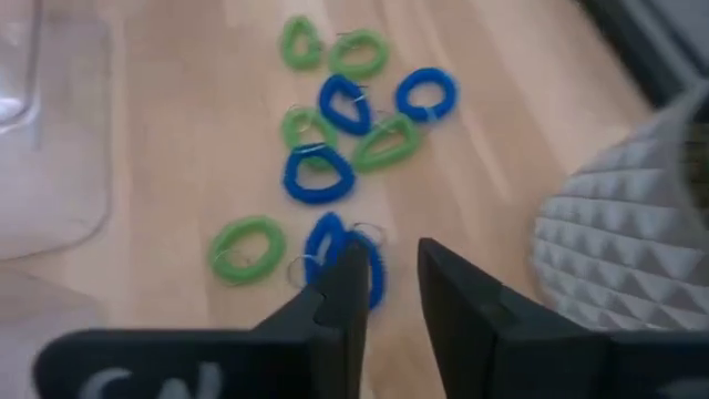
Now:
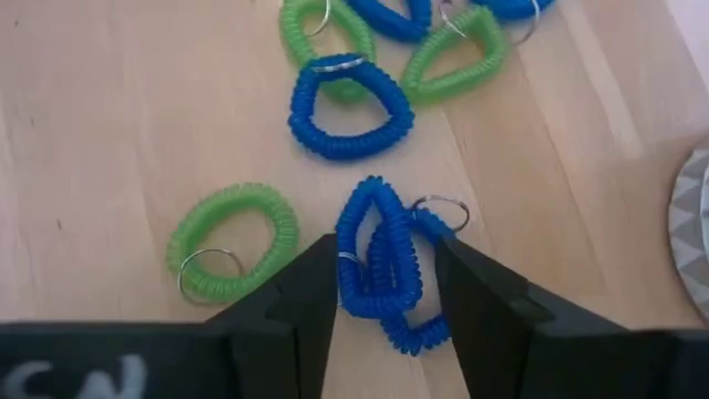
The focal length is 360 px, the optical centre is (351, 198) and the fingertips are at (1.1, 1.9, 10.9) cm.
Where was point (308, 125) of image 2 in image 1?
[293, 183]
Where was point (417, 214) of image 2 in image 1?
[354, 234]
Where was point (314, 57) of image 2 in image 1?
[299, 144]
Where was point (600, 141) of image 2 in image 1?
[484, 191]
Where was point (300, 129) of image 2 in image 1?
[288, 184]
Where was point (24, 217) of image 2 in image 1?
[132, 232]
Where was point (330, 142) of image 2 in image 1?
[305, 192]
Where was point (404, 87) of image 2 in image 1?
[353, 160]
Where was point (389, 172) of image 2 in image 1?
[341, 210]
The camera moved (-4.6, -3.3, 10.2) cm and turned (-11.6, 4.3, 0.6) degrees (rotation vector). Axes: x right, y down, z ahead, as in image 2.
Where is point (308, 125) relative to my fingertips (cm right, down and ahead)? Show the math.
In image 1: (293, 183)
Lens distortion: small
Without the rotation = (293, 183) rotated by (11.6, -4.3, -0.6) degrees = (262, 108)
Disparity in x = 262 − 308 = -46 px
Pixels from centre = 262 − 351 = -89 px
Depth = (focal length × move right − pixels from centre × move ahead) ÷ disparity = (360 × (-4.6) − (-89) × 10.2) ÷ (-46) = (-1656 − (-907.8)) ÷ (-46) = -748.2 ÷ (-46) = 16.3 cm
Right of the camera = (x − centre x) × depth ÷ focal length = (308 − 351) × 16.3 ÷ 360 = -1.9 cm
Down from the camera = (y − centre y) × depth ÷ focal length = (125 − 198) × 16.3 ÷ 360 = -3.3 cm
From the fingertips = (right, down, depth) − fingertips = (-1.9, -3.3, 16.3) − (1.1, 1.9, 10.9) = (-3.0, -5.2, 5.4) cm
Would the fingertips close on that exact spot? no
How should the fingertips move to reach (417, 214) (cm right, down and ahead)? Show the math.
In image 1: (354, 234)
Lens distortion: small
Without the rotation = (354, 234) rotated by (11.6, -4.3, -0.6) degrees = (327, 161)
Disparity in x = 327 − 417 = -90 px
Pixels from centre = 327 − 351 = -24 px
Depth = (focal length × move right − pixels from centre × move ahead) ÷ disparity = (360 × (-4.6) − (-24) × 10.2) ÷ (-90) = (-1656 − (-244.8)) ÷ (-90) = -1411.2 ÷ (-90) = 15.7 cm
Right of the camera = (x − centre x) × depth ÷ focal length = (417 − 351) × 15.7 ÷ 360 = 2.9 cm
Down from the camera = (y − centre y) × depth ÷ focal length = (214 − 198) × 15.7 ÷ 360 = 0.7 cm
From the fingertips = (right, down, depth) − fingertips = (2.9, 0.7, 15.7) − (1.1, 1.9, 10.9) = (1.8, -1.2, 4.8) cm
Would the fingertips close on that exact spot? no
